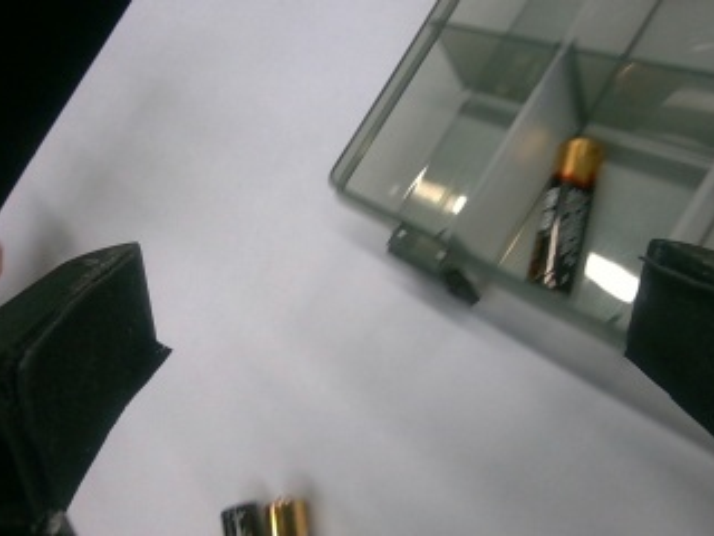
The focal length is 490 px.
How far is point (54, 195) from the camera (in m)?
0.341
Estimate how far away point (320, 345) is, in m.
0.192
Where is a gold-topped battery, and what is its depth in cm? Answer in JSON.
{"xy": [579, 152], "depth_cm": 14.9}
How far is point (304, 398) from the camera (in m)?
0.189
